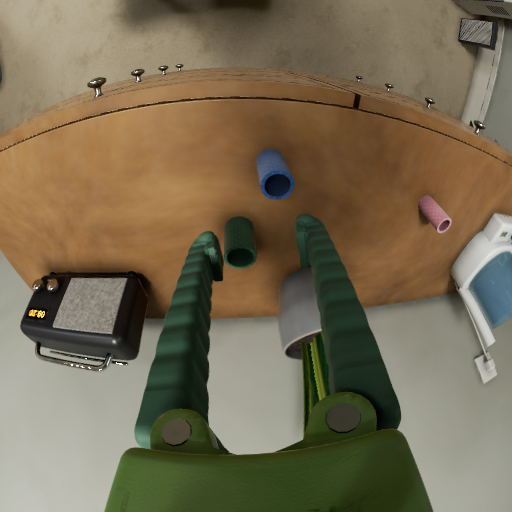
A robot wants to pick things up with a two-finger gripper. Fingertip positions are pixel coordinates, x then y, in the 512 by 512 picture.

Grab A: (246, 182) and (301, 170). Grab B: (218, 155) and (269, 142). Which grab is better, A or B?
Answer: A

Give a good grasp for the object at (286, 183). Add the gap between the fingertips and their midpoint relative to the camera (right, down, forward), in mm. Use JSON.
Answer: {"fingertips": [[249, 180], [297, 166]], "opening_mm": 57, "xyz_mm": [20, -94, 261]}

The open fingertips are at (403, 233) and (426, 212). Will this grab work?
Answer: No

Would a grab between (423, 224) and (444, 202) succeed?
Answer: Yes

